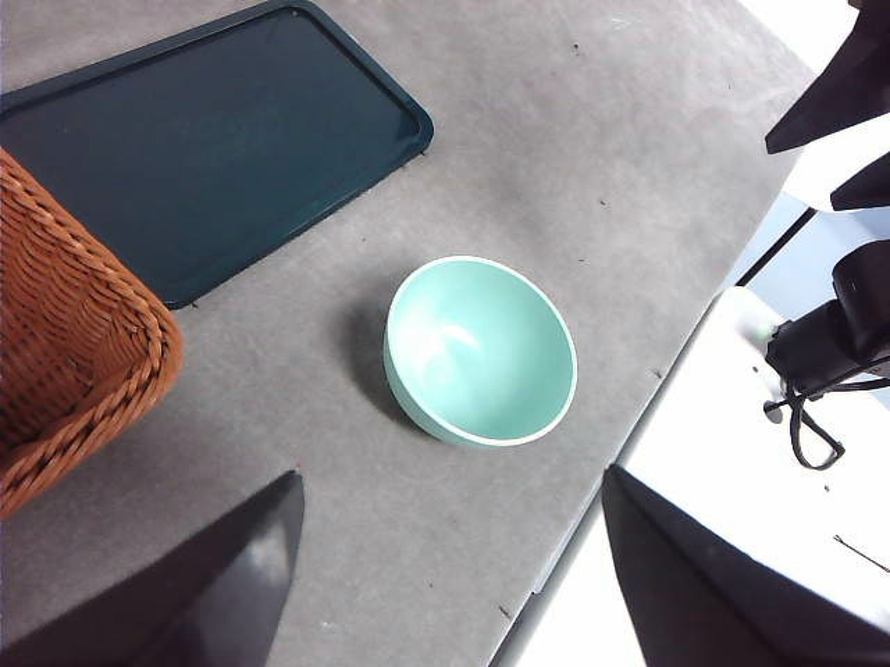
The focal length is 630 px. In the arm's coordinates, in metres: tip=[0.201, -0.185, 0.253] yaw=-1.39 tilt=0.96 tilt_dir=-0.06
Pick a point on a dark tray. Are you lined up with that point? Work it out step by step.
Dark tray: pixel (196, 138)
Spot straight below the gripper: (301, 637)
Offset right in the image ≈ -0.106 m
Offset up in the image ≈ 0.286 m
Image right, in the arm's axes = (cos(yaw), sin(yaw)) = (cos(-1.39), sin(-1.39)) = (0.180, -0.984)
Image up, in the arm's axes = (-sin(yaw), cos(yaw)) = (0.984, 0.180)
Move = offset right * image right + offset up * image up = -0.106 * (0.180, -0.984) + 0.286 * (0.984, 0.180) = (0.262, 0.156) m
Target = tip + move = (0.201, -0.185) + (0.262, 0.156) = (0.463, -0.029) m
Distance to move = sqrt(0.262^2 + 0.156^2) = 0.305 m
Lined up (within 0.02 m)? 0.305 >= 0.02, so no
